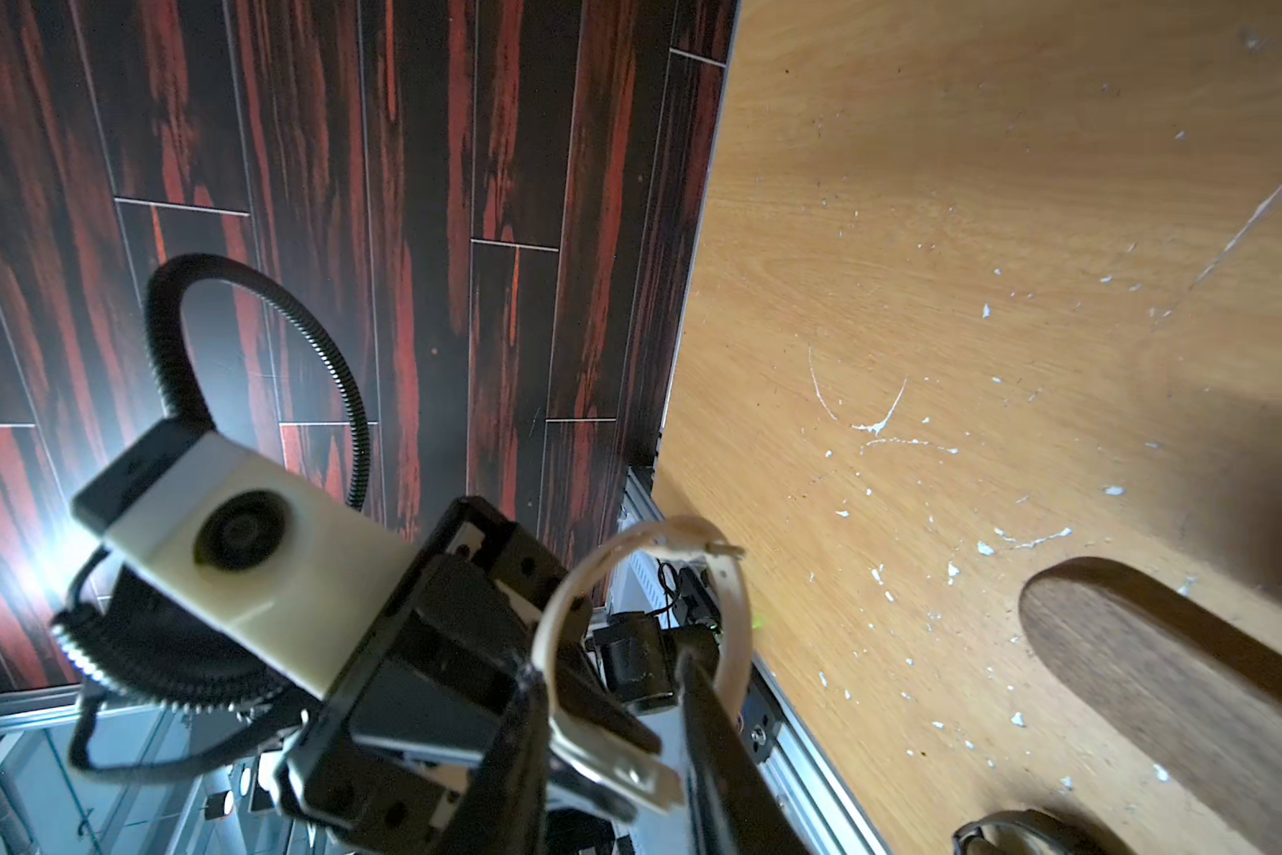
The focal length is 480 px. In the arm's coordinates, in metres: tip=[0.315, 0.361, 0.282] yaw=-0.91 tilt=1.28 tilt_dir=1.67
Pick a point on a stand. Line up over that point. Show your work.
Stand: at (1156, 665)
Where the gripper would land: (1150, 603)
Offset right in the image ≈ 0.001 m
Offset up in the image ≈ -0.018 m
Image right, in the arm's axes = (cos(yaw), sin(yaw)) = (cos(-0.91), sin(-0.91)) = (0.614, -0.790)
Image up, in the arm's axes = (-sin(yaw), cos(yaw)) = (0.790, 0.614)
Move = offset right × image right + offset up × image up = 0.001 × (0.614, -0.790) + (-0.018) × (0.790, 0.614) = (-0.014, -0.012) m
Goal = tip + move = (0.315, 0.361) + (-0.014, -0.012) = (0.301, 0.349) m
Distance to move = √((-0.014)² + (-0.012)²) = 0.018 m
Lined up to begin with (within 0.02 m)? 0.018 < 0.02, so yes
